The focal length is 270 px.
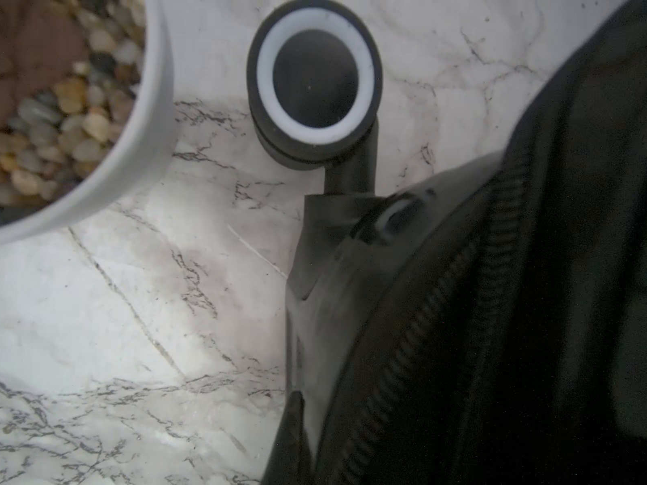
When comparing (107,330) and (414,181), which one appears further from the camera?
(414,181)

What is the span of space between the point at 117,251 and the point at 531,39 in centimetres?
28.7

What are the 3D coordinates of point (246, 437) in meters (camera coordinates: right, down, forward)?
(-0.049, 0.115, 0.165)

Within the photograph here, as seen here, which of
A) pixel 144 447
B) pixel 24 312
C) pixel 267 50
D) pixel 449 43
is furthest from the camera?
pixel 449 43

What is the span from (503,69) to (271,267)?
0.197 meters

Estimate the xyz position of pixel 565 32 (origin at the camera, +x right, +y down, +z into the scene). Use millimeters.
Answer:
(170, -140, 207)

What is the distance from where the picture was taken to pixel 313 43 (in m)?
0.091

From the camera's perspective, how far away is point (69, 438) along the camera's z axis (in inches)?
5.20

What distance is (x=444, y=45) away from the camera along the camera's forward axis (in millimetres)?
175

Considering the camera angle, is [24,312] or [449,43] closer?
[24,312]

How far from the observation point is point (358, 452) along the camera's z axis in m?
0.051

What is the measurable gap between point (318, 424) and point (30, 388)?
0.161 meters

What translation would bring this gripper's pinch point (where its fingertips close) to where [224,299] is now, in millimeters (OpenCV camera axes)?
(-50, -21, 55)

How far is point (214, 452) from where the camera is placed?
0.523 feet

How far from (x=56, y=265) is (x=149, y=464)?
0.381ft

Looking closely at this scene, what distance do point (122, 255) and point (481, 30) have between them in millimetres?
248

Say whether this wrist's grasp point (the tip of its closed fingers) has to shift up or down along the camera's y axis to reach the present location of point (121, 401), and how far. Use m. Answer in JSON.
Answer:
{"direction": "down", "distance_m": 0.029}

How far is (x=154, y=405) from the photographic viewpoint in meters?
0.144

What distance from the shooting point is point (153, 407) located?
0.144m

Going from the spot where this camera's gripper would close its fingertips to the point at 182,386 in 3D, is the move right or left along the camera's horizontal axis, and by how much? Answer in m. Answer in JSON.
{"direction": "left", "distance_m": 0.074}

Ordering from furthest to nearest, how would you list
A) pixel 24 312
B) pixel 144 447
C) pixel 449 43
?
pixel 449 43
pixel 144 447
pixel 24 312

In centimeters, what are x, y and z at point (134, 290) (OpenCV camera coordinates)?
(-9.8, 2.4, 13.4)

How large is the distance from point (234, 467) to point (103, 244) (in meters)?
0.146

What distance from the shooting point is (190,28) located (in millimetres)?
127

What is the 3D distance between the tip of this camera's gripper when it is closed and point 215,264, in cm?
8.4

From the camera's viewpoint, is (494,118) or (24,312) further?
(494,118)

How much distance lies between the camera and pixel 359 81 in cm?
9.4
